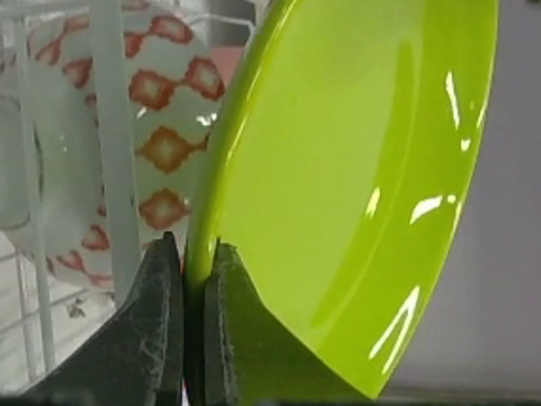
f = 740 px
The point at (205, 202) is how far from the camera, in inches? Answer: About 4.9 inches
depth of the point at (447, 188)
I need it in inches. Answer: About 9.5 inches
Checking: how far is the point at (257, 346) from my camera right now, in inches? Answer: About 3.7 inches
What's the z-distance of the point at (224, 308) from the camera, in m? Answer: About 0.107 metres
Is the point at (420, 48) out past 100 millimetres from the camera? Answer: Yes
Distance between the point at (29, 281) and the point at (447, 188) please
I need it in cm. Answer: About 22.4 centimetres
